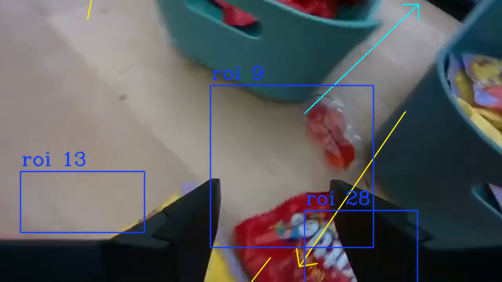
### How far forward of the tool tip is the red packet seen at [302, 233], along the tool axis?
Roughly 0.6cm.

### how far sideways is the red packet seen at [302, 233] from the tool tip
Right by 1.4cm.

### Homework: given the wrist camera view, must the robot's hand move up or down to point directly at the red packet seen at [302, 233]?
Down.

